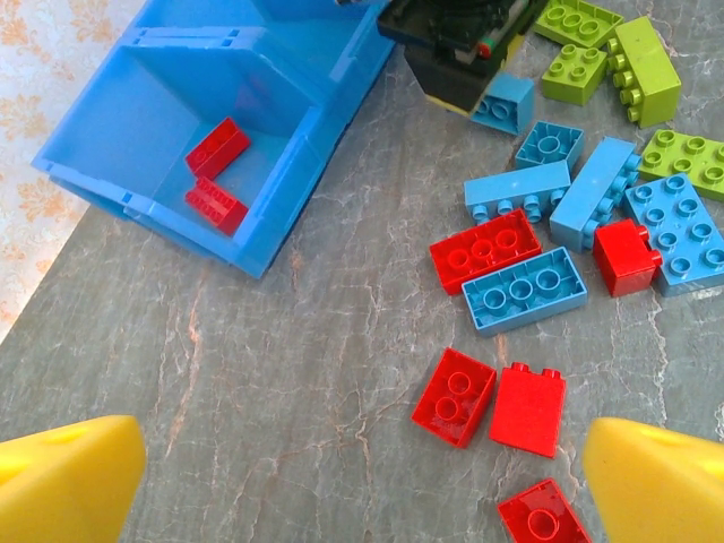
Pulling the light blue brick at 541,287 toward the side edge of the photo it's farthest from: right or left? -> Left
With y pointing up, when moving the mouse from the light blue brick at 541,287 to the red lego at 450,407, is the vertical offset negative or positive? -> Negative
